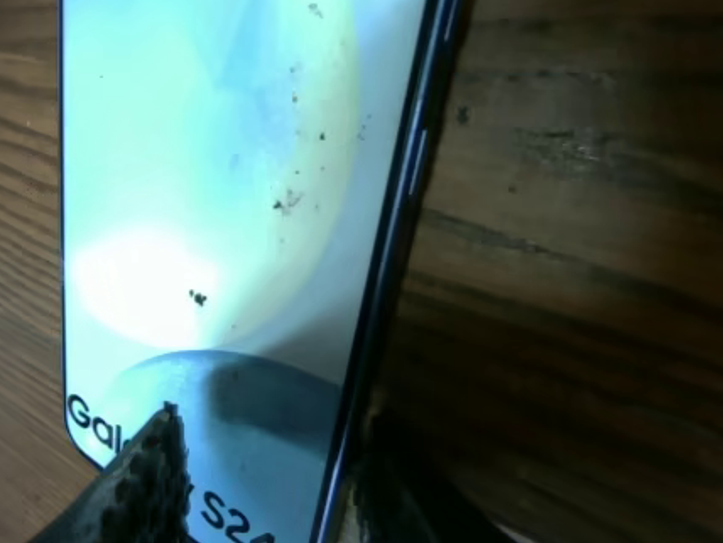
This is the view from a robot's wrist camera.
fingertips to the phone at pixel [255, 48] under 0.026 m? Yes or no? no
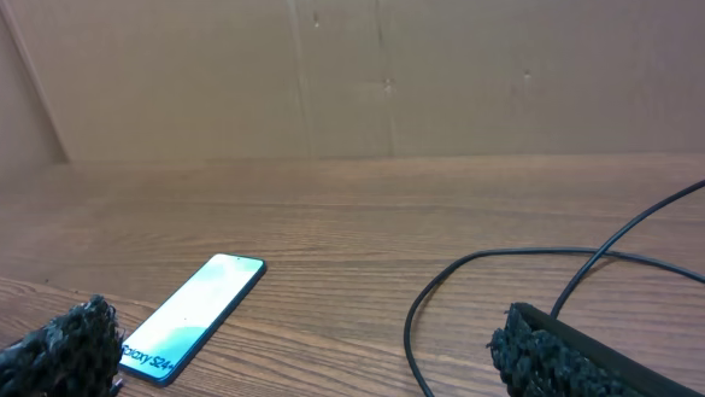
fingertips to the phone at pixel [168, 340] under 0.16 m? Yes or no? no
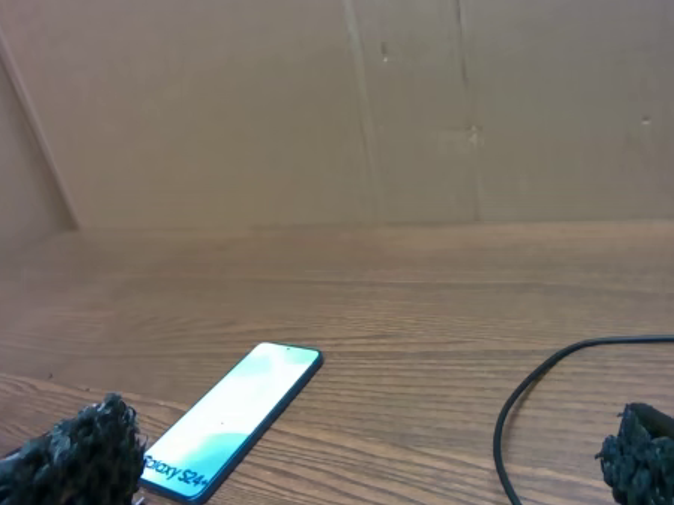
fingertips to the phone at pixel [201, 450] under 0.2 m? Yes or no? no
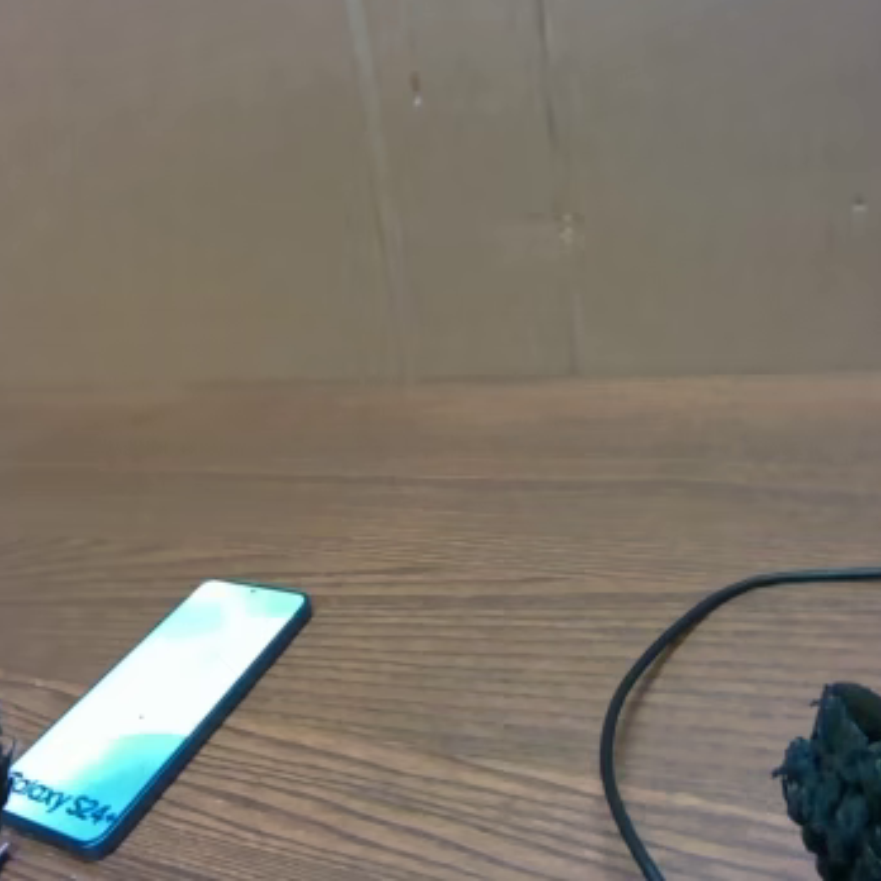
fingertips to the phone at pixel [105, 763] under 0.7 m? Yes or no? yes
